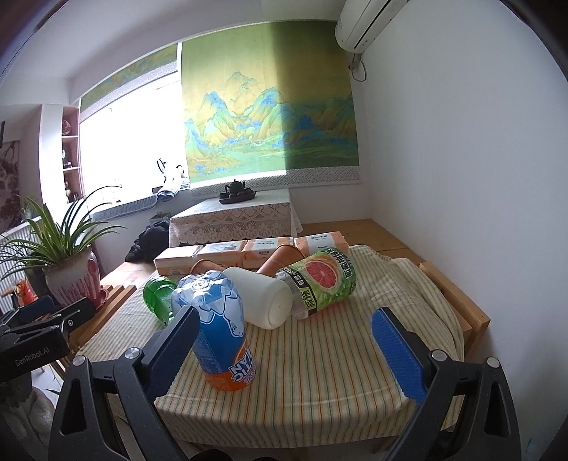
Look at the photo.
> Estimate the distance that separates the spot at pixel (x=129, y=356) and the spot at pixel (x=125, y=149). I need it in inches. Format: JSON
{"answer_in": 114.2}
> Find the distance between the spot at pixel (x=187, y=296) and the camera. I need it in inches. Format: JSON
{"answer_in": 6.7}
> how far away is the spot at pixel (x=280, y=103) from the spot at pixel (x=369, y=162)
I need it in inches. Format: JSON
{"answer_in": 34.9}
> Depth to the spot at pixel (x=125, y=149), please. I need it in inches. Format: JSON
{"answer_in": 75.9}
> Taking 100 inches as the threshold, is the spot at pixel (x=280, y=103) beyond it from the camera? Format: JSON
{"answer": false}
